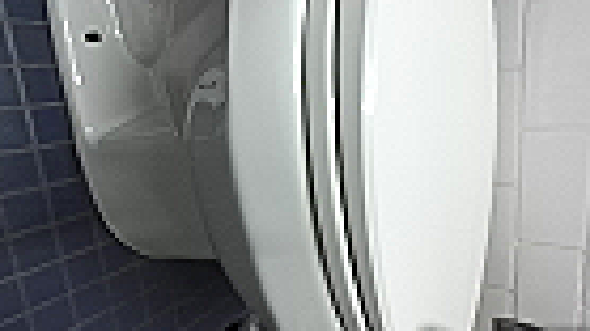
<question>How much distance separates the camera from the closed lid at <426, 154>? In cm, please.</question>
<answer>28.9 cm</answer>
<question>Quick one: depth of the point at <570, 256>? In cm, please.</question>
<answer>47.7 cm</answer>
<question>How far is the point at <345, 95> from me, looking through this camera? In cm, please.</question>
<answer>22.3 cm</answer>
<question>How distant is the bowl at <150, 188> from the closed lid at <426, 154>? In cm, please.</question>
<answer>34.1 cm</answer>
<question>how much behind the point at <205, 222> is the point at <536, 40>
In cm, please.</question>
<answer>14.5 cm</answer>
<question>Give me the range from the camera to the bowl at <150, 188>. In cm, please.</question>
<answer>47.9 cm</answer>
